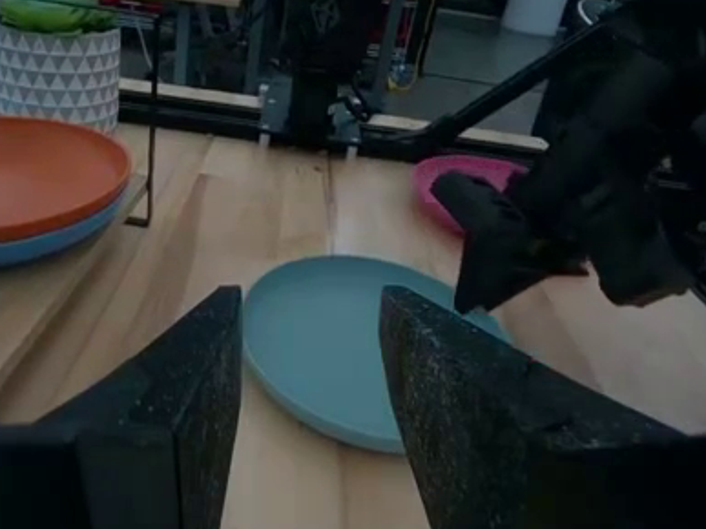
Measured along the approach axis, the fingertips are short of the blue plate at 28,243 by 0.232m.
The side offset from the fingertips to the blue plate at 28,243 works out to 0.156m left.
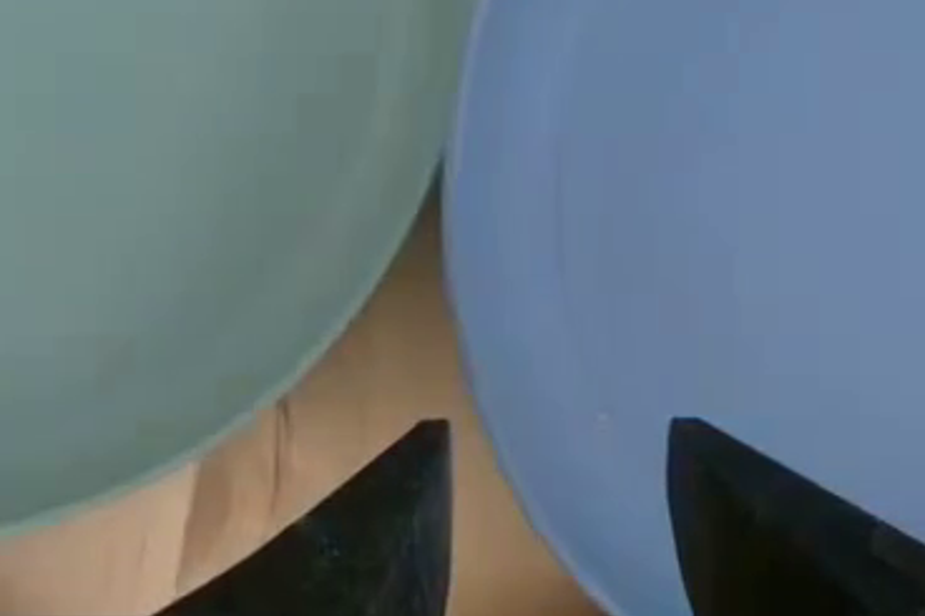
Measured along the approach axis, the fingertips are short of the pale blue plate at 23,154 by 0.045m.
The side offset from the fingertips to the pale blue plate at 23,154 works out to 0.093m left.
